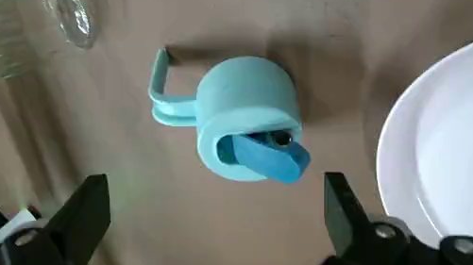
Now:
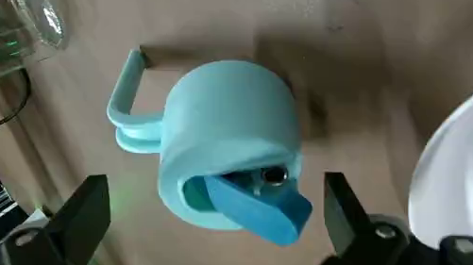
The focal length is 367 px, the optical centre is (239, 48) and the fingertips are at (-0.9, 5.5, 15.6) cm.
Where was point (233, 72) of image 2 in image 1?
[253, 63]
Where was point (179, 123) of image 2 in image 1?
[213, 98]
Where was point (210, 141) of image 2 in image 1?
[238, 110]
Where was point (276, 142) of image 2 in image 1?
[285, 113]
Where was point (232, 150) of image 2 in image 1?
[254, 117]
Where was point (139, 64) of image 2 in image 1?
[165, 61]
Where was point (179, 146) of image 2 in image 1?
[215, 114]
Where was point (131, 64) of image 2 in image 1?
[161, 59]
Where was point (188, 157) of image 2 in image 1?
[222, 121]
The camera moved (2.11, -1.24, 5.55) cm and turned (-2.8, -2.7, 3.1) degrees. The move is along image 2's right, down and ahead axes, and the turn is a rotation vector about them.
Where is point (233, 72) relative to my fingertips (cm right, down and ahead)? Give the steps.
Same point in image 1: (253, 63)
Lens distortion: small
Corrected for the turn = (253, 63) rotated by (2.8, 2.7, -3.1) degrees = (271, 44)
Shift in x = 271 - 233 = 38 px
Pixels from centre = 271 - 239 = 32 px
Depth = (focal length * move right - pixels from centre * move ahead) / shift = (367 * 2.11 - 32 * 5.55) / 38 = (774.37 - 177.6) / 38 = 596.77 / 38 = 15.7 cm
Right of the camera = (x - centre x) * depth / focal length = (233 - 239) * 15.7 / 367 = -0.3 cm
Down from the camera = (y - centre y) * depth / focal length = (72 - 48) * 15.7 / 367 = 1.0 cm
From the fingertips = (right, down, depth) - fingertips = (-0.3, 1.0, 15.7) - (-0.9, 5.5, 15.6) = (0.6, -4.5, 0.1) cm
Between the fingers? no
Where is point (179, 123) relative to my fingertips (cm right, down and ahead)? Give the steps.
Same point in image 1: (213, 98)
Lens distortion: small
Corrected for the turn = (213, 98) rotated by (2.8, 2.7, -3.1) degrees = (233, 81)
Shift in x = 233 - 179 = 54 px
Pixels from centre = 233 - 239 = -6 px
Depth = (focal length * move right - pixels from centre * move ahead) / shift = (367 * 2.11 - (-6) * 5.55) / 54 = (774.37 - (-33.3)) / 54 = 807.67 / 54 = 15.0 cm
Right of the camera = (x - centre x) * depth / focal length = (179 - 239) * 15.0 / 367 = -2.5 cm
Down from the camera = (y - centre y) * depth / focal length = (123 - 48) * 15.0 / 367 = 3.1 cm
From the fingertips = (right, down, depth) - fingertips = (-2.5, 3.1, 15.0) - (-0.9, 5.5, 15.6) = (-1.6, -2.4, -0.6) cm
Between the fingers? no
